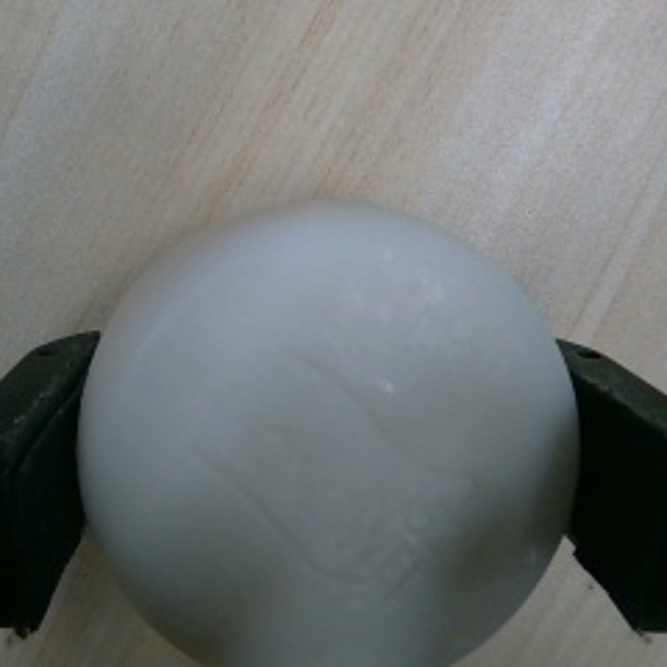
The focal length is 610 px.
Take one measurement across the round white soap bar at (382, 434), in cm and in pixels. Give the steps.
Actual span ≈ 6.2 cm
Edge pixels: (81, 434), (576, 434)
Span in pixels = 576 - 81 = 495 px
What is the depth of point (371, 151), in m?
0.103
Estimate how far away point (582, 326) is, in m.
0.109
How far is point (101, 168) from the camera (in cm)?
10.1
